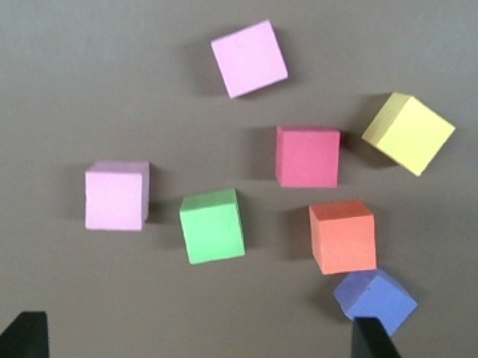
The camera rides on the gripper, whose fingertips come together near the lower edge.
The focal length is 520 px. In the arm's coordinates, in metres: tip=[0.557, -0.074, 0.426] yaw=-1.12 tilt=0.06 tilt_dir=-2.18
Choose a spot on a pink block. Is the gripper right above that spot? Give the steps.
Pink block: pixel (248, 55)
Spot straight below the gripper: (214, 150)
Gap right in the picture: about 0.038 m
Gap up in the picture: about 0.105 m
Picture right, in the arm's axes = (cos(yaw), sin(yaw)) = (cos(-1.12), sin(-1.12)) = (0.436, -0.900)
Picture up, in the arm's axes = (-sin(yaw), cos(yaw)) = (0.900, 0.436)
Move = gap right * picture right + gap up * picture up = 0.038 * (0.436, -0.900) + 0.105 * (0.900, 0.436) = (0.111, 0.012) m
Target = tip + move = (0.557, -0.074) + (0.111, 0.012) = (0.668, -0.062) m
Length of the move = sqrt(0.111^2 + 0.012^2) = 0.112 m
Lined up (within 0.02 m)? 0.112 >= 0.02, so no
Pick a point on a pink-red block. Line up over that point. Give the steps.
Pink-red block: pixel (306, 149)
Spot straight below the gripper: (214, 150)
Gap right in the picture: about 0.098 m
Gap up in the picture: about 0.007 m
Picture right, in the arm's axes = (cos(yaw), sin(yaw)) = (cos(-1.12), sin(-1.12)) = (0.436, -0.900)
Picture up, in the arm's axes = (-sin(yaw), cos(yaw)) = (0.900, 0.436)
Move = gap right * picture right + gap up * picture up = 0.098 * (0.436, -0.900) + 0.007 * (0.900, 0.436) = (0.049, -0.085) m
Target = tip + move = (0.557, -0.074) + (0.049, -0.085) = (0.606, -0.159) m
Length of the move = sqrt(0.049^2 + (-0.085)^2) = 0.098 m
Already lined up (within 0.02 m)? 0.098 >= 0.02, so no
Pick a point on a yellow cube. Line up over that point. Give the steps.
Yellow cube: pixel (408, 129)
Spot straight below the gripper: (214, 150)
Gap right in the picture: about 0.204 m
Gap up in the picture: about 0.026 m
Picture right, in the arm's axes = (cos(yaw), sin(yaw)) = (cos(-1.12), sin(-1.12)) = (0.436, -0.900)
Picture up, in the arm's axes = (-sin(yaw), cos(yaw)) = (0.900, 0.436)
Move = gap right * picture right + gap up * picture up = 0.204 * (0.436, -0.900) + 0.026 * (0.900, 0.436) = (0.112, -0.172) m
Target = tip + move = (0.557, -0.074) + (0.112, -0.172) = (0.669, -0.246) m
Length of the move = sqrt(0.112^2 + (-0.172)^2) = 0.205 m
Already lined up (within 0.02 m)? 0.205 >= 0.02, so no
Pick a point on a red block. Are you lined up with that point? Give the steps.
Red block: pixel (342, 225)
Spot straight below the gripper: (214, 150)
Gap right in the picture: about 0.137 m
Gap up in the picture: about -0.077 m
Picture right, in the arm's axes = (cos(yaw), sin(yaw)) = (cos(-1.12), sin(-1.12)) = (0.436, -0.900)
Picture up, in the arm's axes = (-sin(yaw), cos(yaw)) = (0.900, 0.436)
Move = gap right * picture right + gap up * picture up = 0.137 * (0.436, -0.900) + (-0.077) * (0.900, 0.436) = (-0.010, -0.157) m
Target = tip + move = (0.557, -0.074) + (-0.010, -0.157) = (0.547, -0.231) m
Length of the move = sqrt((-0.010)^2 + (-0.157)^2) = 0.157 m
Lined up (within 0.02 m)? 0.157 >= 0.02, so no
